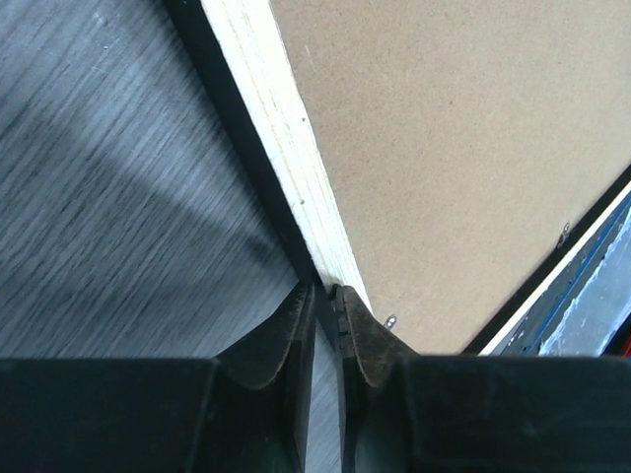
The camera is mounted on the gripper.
From the tips of the fingers, how far forward along the approach axis is the brown board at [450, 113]?
2.5 in
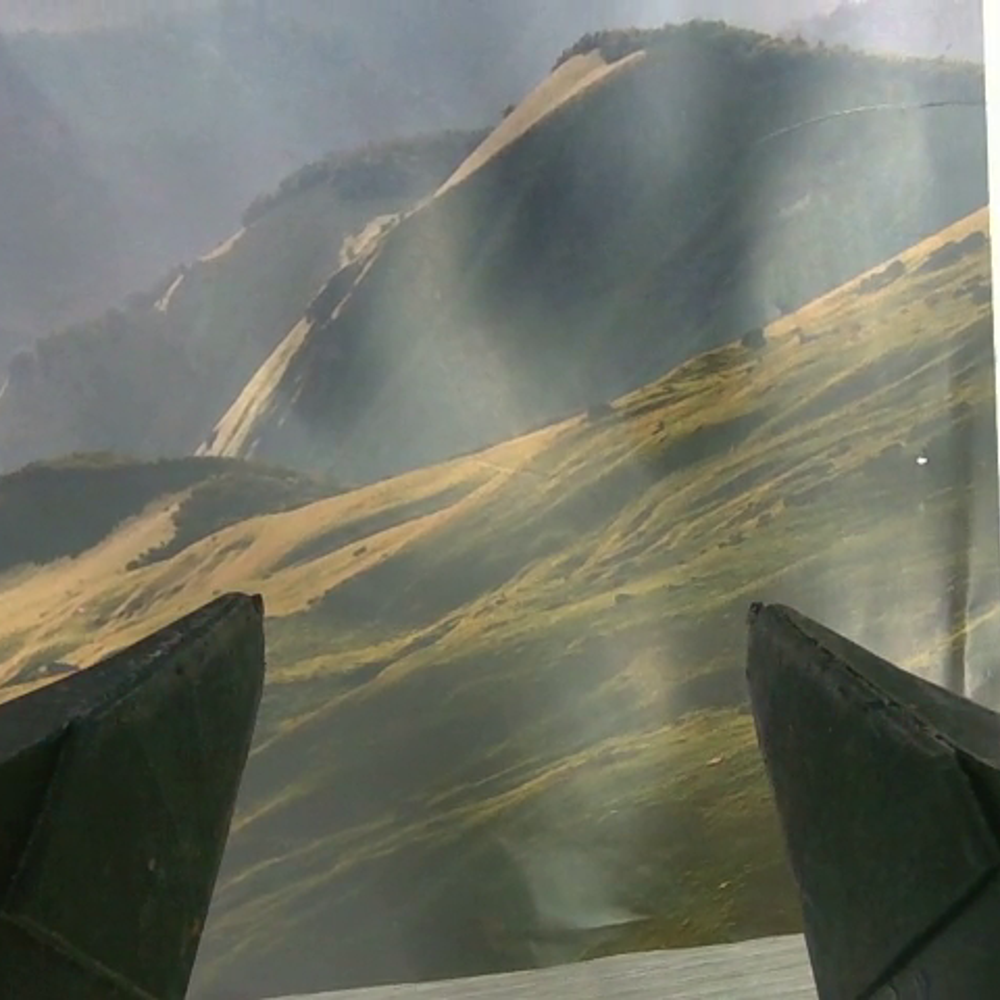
From the tips of the fingers, how far forward along the approach axis is the printed hillside at [723, 161]?
2.0 in
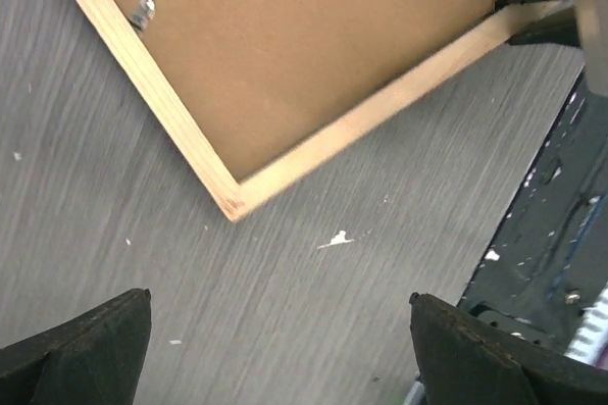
From the tips of the fingers, how far forward along the approach axis is the small metal clip?
6.1 in
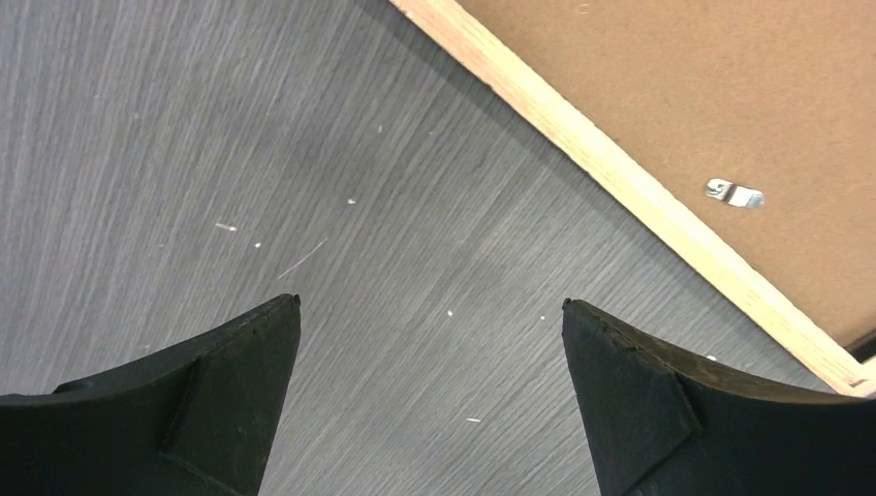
From the tips of the fingers, how far forward along the approach axis is the small metal clip?
1.9 in
